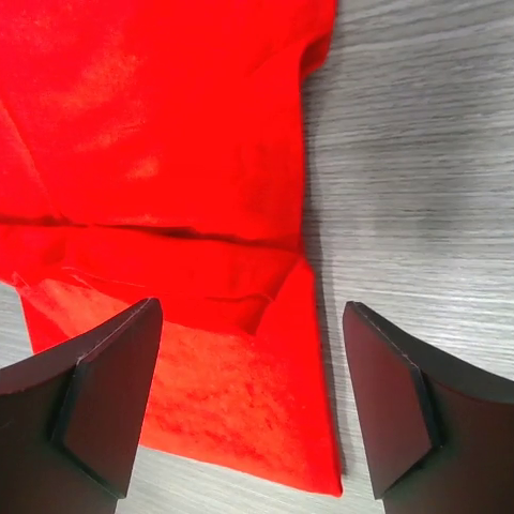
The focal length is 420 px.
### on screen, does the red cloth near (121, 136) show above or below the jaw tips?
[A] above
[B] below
A

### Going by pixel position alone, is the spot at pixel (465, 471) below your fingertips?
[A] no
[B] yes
B

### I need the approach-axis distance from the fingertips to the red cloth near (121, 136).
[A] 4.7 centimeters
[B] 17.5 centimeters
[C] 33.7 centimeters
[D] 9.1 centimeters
D

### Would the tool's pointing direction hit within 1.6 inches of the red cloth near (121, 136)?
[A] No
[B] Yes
A

